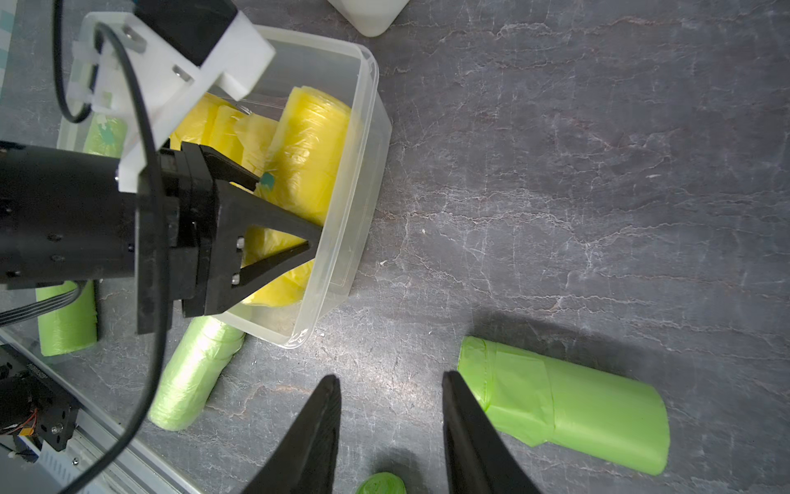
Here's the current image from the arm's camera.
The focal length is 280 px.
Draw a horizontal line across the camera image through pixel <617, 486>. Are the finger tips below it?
no
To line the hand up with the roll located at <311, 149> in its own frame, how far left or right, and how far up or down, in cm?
5.5 centimeters to the left, 5.4 centimeters up
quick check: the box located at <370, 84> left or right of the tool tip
left
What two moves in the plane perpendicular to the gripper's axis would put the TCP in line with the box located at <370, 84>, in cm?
1.3 centimeters to the left, 9.1 centimeters up
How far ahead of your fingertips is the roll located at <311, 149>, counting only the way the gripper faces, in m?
0.134 meters
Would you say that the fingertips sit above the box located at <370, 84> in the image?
no
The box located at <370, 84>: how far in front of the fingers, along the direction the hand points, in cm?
13.8 centimeters
